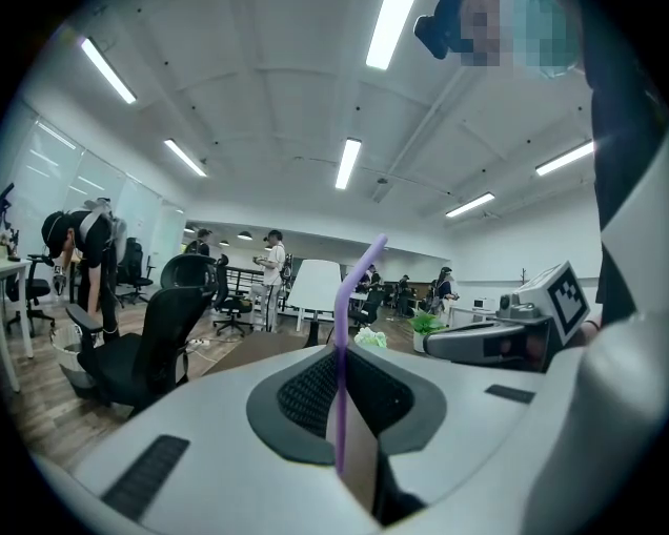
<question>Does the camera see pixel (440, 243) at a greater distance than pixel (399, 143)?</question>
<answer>yes</answer>
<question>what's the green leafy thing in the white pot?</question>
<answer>it's a plant.</answer>
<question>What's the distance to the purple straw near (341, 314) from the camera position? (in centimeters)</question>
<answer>10</answer>
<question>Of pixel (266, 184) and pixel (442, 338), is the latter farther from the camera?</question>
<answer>no</answer>
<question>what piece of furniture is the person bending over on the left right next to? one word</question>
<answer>chair</answer>
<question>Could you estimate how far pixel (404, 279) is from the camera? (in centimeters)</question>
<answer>491</answer>
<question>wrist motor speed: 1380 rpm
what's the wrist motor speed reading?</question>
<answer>1380 rpm</answer>
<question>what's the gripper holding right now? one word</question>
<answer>straw</answer>
